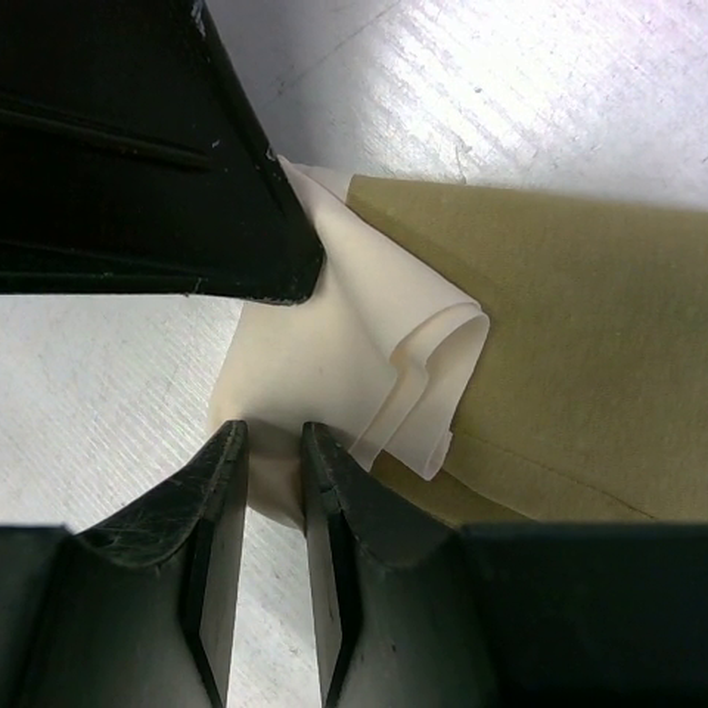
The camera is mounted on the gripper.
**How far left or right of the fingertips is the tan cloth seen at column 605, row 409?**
72 millimeters right.

